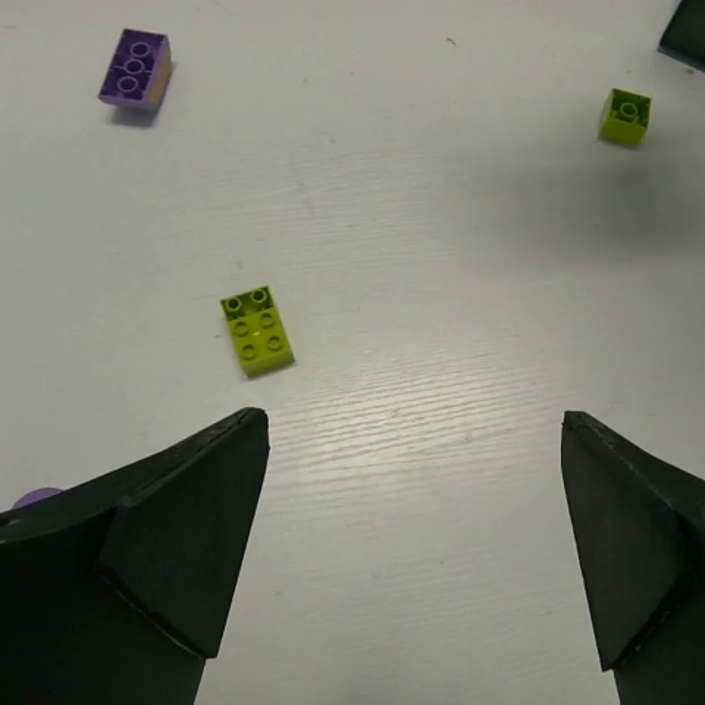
**Does the small green lego at pixel (259, 337) stay within the width that fits between gripper fingers opened to 20 mm? True or false?**
false

**Going by the picture alone, is the small green lego at pixel (259, 337) up or down from the purple lego at pixel (141, 65)? One word.**
down

**Compared with 70 mm, is the purple lego at pixel (141, 65) wider? True or false?**
false

**Please say whether the small green lego at pixel (259, 337) appears left or right of the purple lego at pixel (141, 65) in the photo.**
right

